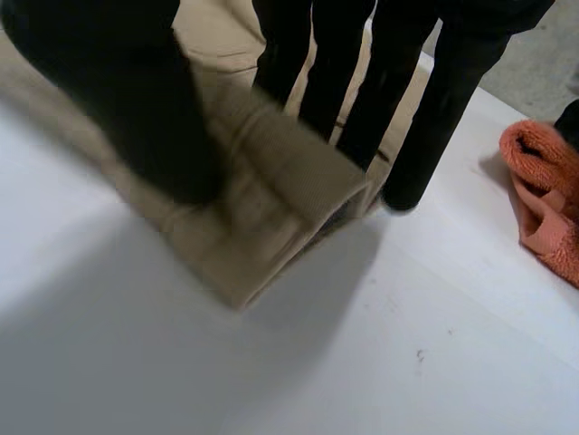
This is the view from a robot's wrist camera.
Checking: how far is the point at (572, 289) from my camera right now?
roughly 219 mm
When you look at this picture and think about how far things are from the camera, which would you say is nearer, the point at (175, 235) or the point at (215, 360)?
the point at (215, 360)
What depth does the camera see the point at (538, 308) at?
roughly 191 mm
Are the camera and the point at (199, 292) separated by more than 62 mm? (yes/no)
yes
